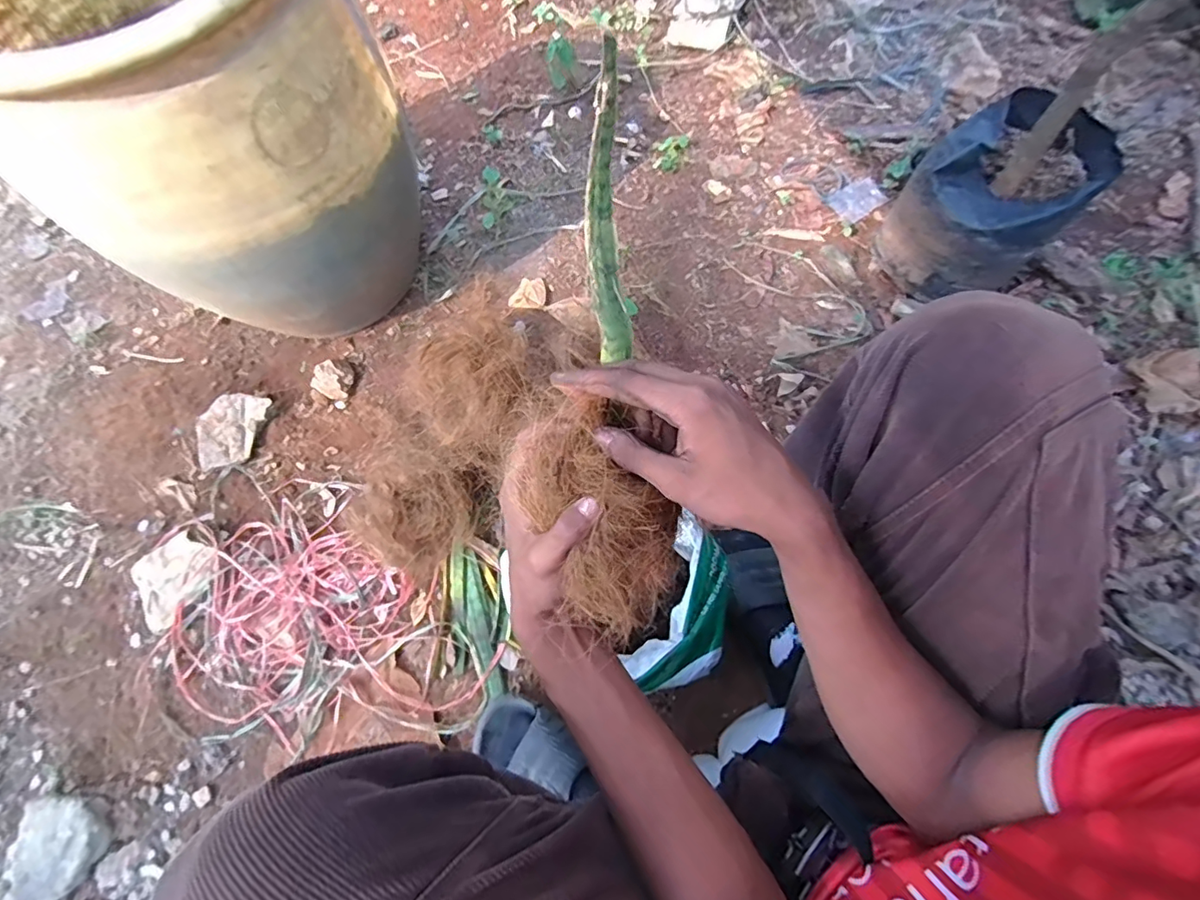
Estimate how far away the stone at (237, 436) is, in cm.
85.3
